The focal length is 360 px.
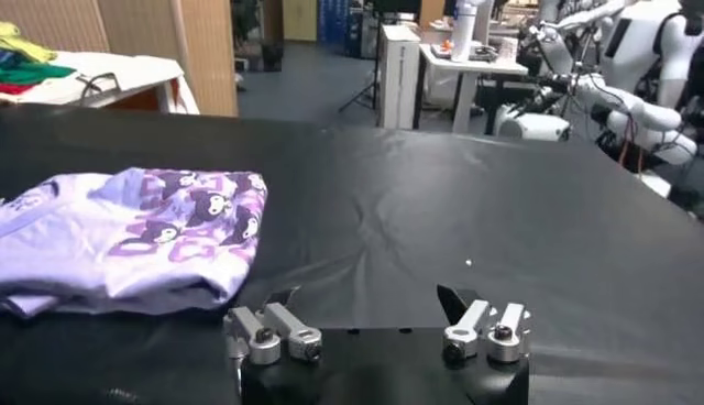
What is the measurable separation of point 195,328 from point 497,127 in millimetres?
2873

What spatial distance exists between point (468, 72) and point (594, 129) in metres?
2.467

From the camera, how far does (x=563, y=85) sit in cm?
146.3

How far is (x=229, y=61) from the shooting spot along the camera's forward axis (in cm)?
259.8

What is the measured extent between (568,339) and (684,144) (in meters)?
1.985

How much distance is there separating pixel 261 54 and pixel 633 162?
4.565 m

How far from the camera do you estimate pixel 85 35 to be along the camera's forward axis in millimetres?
2102

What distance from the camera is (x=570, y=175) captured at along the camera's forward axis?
563 mm

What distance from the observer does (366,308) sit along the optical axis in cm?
31.8

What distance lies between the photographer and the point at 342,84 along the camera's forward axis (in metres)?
4.452

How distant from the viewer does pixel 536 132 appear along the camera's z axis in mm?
2638

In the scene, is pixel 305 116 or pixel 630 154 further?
pixel 305 116

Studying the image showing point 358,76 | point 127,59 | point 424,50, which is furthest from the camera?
point 358,76

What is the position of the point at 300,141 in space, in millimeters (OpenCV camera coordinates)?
(-95, -118, 642)

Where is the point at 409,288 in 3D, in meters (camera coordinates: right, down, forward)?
(0.052, 0.076, 0.340)

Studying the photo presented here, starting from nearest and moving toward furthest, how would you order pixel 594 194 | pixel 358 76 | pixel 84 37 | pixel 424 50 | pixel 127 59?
1. pixel 594 194
2. pixel 127 59
3. pixel 424 50
4. pixel 84 37
5. pixel 358 76

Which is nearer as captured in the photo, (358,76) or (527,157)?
(527,157)

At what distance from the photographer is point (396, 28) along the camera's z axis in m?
1.578

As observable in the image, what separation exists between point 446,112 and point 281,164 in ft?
10.495

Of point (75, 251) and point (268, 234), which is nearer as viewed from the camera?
point (75, 251)

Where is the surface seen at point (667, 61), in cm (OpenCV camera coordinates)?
(122.6, -57.5, 140.6)

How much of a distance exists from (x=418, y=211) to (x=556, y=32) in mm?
2491

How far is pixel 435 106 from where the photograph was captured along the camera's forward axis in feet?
11.574
